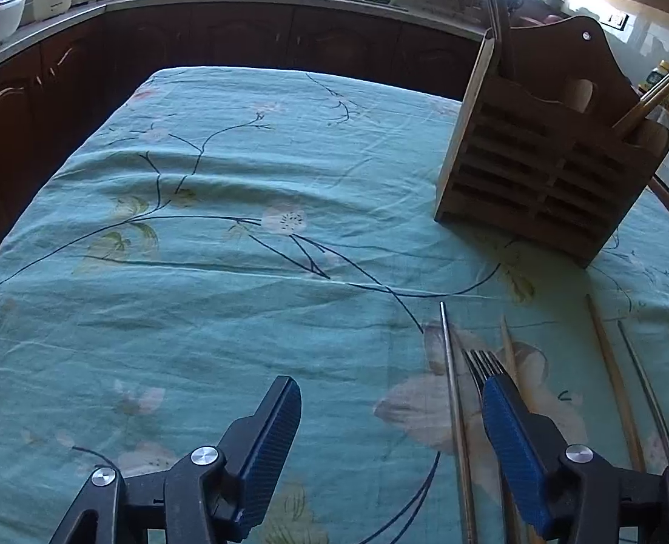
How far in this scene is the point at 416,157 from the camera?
36.4 centimetres

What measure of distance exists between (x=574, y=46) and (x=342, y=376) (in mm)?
296

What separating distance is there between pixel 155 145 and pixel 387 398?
302 mm

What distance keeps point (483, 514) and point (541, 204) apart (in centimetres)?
22.7

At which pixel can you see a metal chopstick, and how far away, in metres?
(458, 417), 0.182 metres

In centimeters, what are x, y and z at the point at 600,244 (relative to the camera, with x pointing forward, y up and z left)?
(27.1, 2.6, -22.6)

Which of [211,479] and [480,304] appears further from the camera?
[480,304]

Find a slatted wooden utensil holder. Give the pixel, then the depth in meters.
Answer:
[552,174], 0.242 meters

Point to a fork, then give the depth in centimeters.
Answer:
(482, 366), 20.8 centimeters

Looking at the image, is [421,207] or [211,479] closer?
[211,479]

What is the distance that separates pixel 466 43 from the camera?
1130mm

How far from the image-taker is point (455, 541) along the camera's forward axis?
13.3cm

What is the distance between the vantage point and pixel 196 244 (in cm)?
24.6

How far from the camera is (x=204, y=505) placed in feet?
0.207

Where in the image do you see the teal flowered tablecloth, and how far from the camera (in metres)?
(206, 265), 0.235 metres

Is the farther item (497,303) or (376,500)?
(497,303)

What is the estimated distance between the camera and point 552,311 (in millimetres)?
246

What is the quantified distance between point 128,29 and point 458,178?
1422 mm

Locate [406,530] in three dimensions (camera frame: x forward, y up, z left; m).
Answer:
(0.138, -0.112, -0.028)

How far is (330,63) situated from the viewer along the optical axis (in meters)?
1.212

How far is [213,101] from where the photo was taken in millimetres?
399
